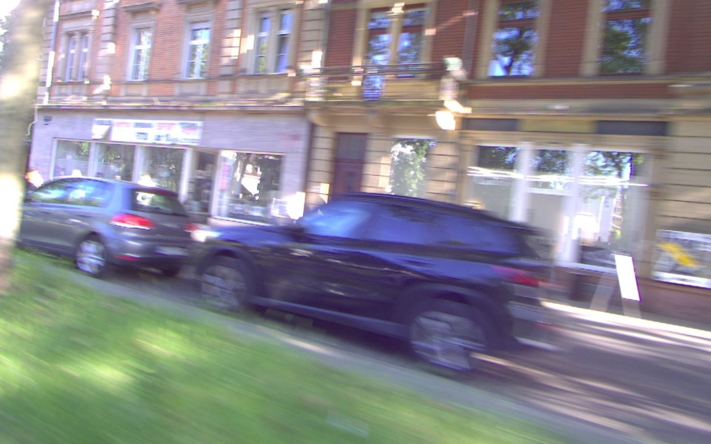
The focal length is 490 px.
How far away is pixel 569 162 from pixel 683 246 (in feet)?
9.52

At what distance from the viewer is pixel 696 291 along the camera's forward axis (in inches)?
415

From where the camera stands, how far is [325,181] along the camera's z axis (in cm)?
1457

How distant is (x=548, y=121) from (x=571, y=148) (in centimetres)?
81

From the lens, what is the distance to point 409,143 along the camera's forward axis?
13.8 meters

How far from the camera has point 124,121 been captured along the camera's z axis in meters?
18.6

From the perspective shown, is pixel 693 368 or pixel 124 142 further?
pixel 124 142

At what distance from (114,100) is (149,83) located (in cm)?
212

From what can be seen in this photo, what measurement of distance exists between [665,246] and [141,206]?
10193 millimetres

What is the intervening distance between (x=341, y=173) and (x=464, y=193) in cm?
377

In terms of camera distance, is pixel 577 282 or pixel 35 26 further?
pixel 577 282

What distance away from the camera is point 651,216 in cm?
1114

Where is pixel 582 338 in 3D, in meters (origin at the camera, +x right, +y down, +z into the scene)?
(3.41, 1.69, 7.73)

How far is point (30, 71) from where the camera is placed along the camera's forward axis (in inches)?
194

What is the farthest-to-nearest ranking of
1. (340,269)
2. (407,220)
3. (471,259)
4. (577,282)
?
1. (577,282)
2. (407,220)
3. (340,269)
4. (471,259)

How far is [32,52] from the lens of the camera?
4.90 metres

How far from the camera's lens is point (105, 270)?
265 inches

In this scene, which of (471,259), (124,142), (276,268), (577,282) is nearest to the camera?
(471,259)

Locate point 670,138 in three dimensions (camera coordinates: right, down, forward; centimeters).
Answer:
(668, -173, 1093)

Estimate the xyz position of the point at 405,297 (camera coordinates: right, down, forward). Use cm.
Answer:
(48, 71, 482)

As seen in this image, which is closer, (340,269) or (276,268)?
(340,269)

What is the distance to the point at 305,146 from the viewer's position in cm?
1482

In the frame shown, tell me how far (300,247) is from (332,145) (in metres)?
9.64
